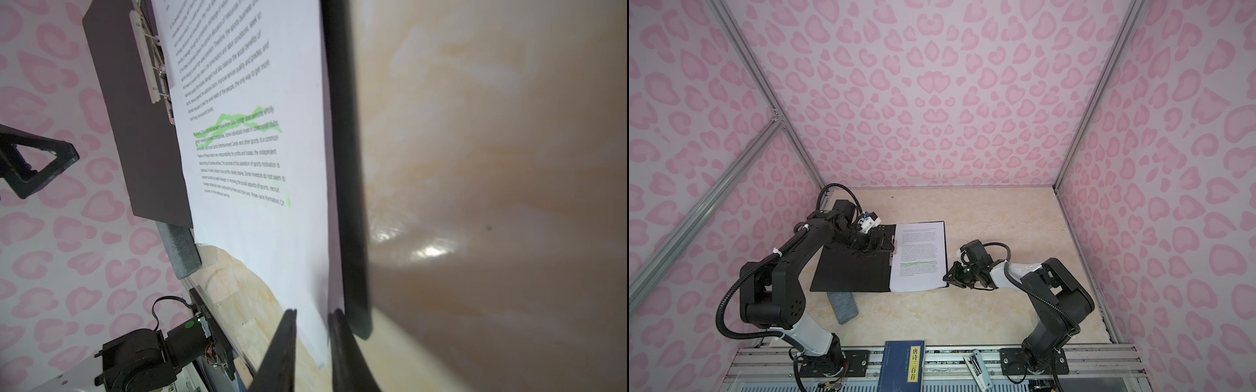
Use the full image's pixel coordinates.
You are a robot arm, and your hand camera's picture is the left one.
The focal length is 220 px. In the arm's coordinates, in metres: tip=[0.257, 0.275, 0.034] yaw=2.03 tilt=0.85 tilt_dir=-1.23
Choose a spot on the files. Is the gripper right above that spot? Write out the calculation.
Files: at (250, 152)
Where the gripper would land: (331, 302)
Offset right in the image ≈ -0.065 m
Offset up in the image ≈ 0.057 m
Image right, in the arm's axes = (cos(yaw), sin(yaw)) = (cos(2.03), sin(2.03)) = (-0.443, 0.896)
Image up, in the arm's axes = (-sin(yaw), cos(yaw)) = (-0.896, -0.443)
Move = offset right · image right + offset up · image up = -0.065 · (-0.443, 0.896) + 0.057 · (-0.896, -0.443) = (-0.022, -0.083) m
Target = tip + move = (0.257, 0.275) + (-0.022, -0.083) = (0.235, 0.192) m
Length of the move = √((-0.022)² + (-0.083)²) = 0.086 m
Lined up (within 0.02 m)? 0.086 ≥ 0.02, so no
